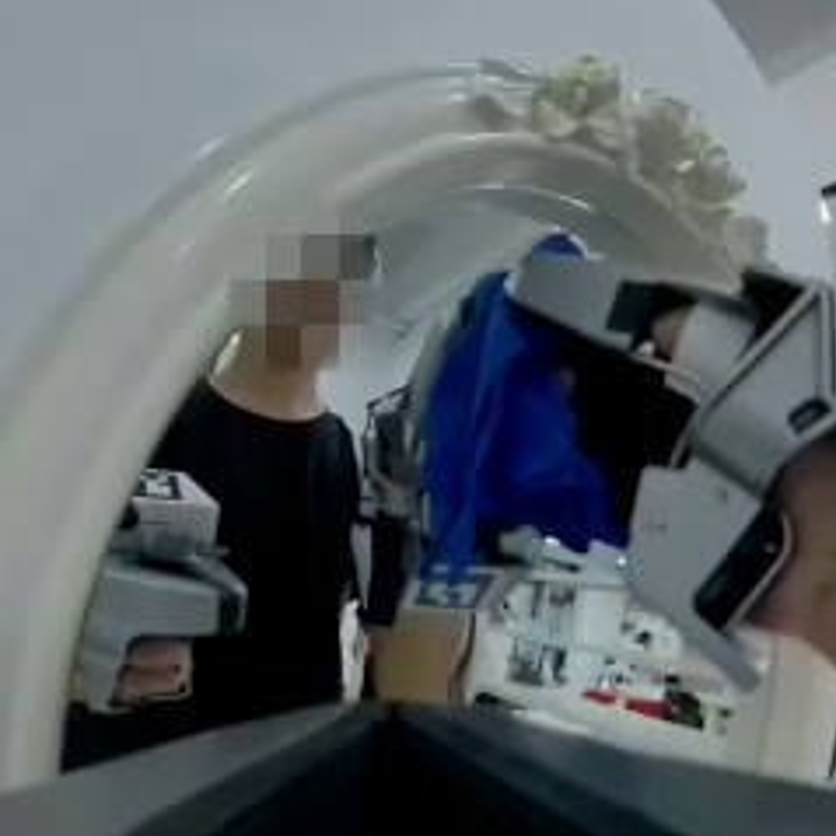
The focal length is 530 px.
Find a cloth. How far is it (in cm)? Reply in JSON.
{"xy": [508, 456], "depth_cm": 21.9}
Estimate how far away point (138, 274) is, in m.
0.142
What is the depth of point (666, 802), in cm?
6.0
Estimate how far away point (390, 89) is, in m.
0.192
